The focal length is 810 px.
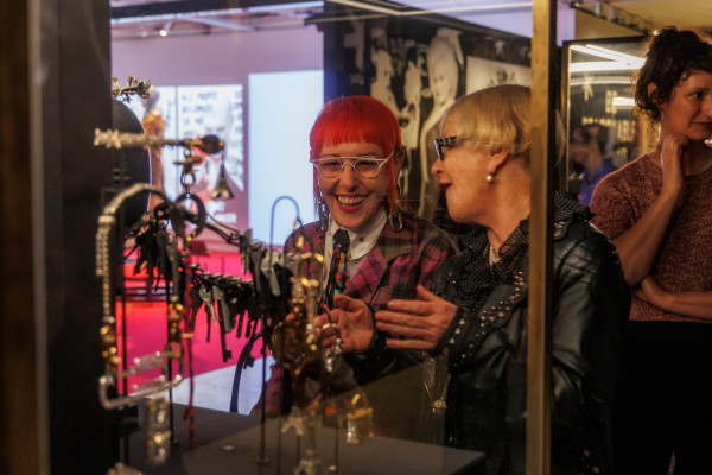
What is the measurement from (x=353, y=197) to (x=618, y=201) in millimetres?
718

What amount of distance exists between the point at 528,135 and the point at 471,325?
276 mm

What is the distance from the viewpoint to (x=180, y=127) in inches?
40.7

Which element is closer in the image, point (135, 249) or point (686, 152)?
point (135, 249)

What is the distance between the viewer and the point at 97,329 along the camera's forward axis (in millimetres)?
1042

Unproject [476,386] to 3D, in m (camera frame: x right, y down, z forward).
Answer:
(0.17, 0.21, 1.15)

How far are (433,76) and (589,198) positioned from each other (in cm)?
58

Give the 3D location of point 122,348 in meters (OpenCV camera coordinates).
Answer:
(-0.29, 0.14, 1.01)

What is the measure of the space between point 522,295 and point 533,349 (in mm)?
78

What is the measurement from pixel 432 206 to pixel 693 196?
70cm

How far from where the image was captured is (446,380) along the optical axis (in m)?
1.15

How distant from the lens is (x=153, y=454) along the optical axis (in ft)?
3.39

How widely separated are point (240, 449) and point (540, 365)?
431 mm

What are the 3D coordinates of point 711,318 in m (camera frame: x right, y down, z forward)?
(0.69, 0.16, 1.58)

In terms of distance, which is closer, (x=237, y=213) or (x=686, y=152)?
(x=237, y=213)

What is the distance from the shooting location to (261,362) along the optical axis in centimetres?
110

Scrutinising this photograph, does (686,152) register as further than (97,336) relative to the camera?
Yes

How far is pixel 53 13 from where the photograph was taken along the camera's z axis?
1.02 m

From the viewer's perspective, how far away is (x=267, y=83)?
1.07 meters

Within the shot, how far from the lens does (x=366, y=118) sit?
1130 mm

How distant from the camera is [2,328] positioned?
1074mm
